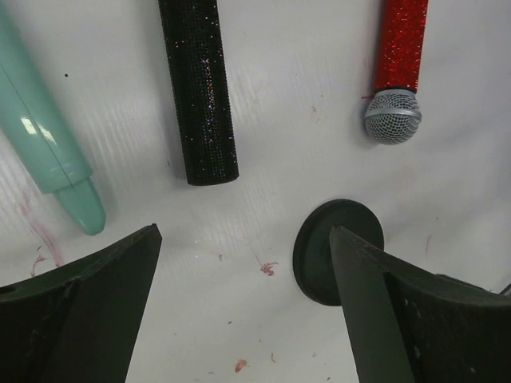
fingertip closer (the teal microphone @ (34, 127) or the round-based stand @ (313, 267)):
The teal microphone.
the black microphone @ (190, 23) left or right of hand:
Left.
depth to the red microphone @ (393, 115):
0.281 m.
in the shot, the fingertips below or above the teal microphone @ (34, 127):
Below.
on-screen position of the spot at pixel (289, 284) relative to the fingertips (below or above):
Below.
